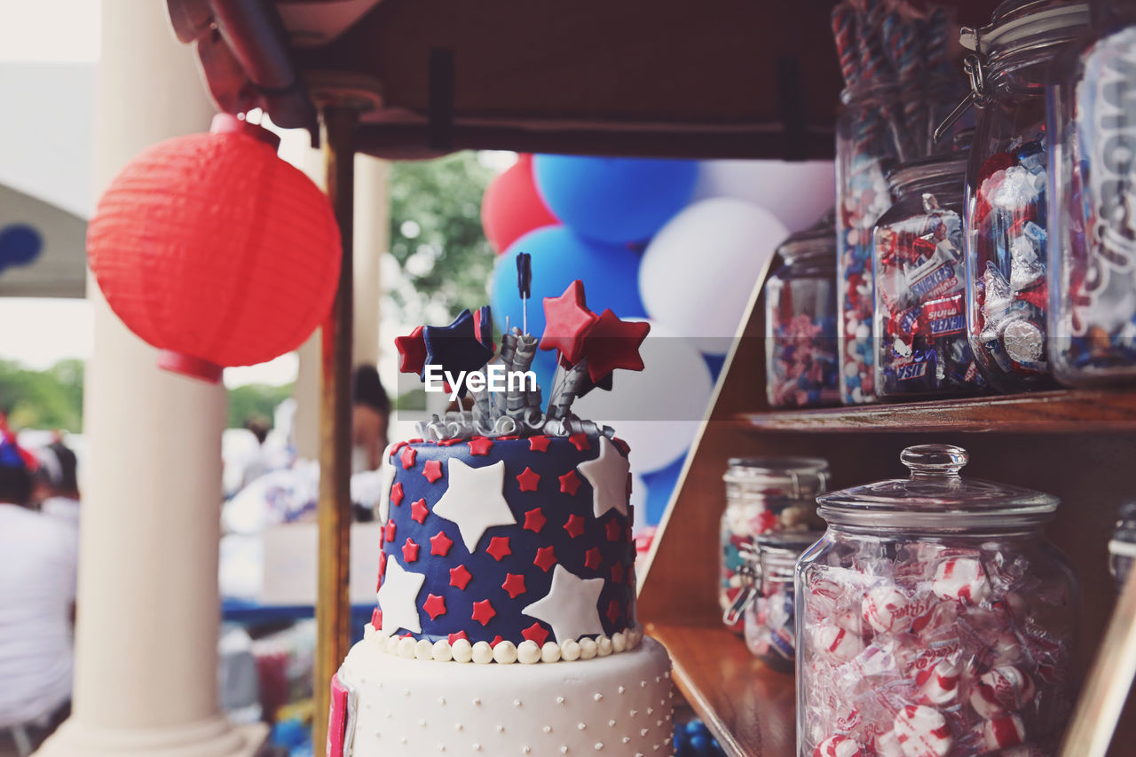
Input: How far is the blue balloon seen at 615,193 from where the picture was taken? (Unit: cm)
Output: Around 185.9 cm
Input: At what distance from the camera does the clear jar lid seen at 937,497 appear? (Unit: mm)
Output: Around 750 mm
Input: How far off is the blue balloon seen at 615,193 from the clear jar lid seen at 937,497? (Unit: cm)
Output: Around 117.3 cm
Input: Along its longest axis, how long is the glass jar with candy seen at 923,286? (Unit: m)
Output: Around 0.156 m
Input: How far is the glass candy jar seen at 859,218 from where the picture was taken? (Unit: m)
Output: Around 0.982 m
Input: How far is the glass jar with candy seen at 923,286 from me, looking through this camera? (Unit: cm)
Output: Around 80.9 cm
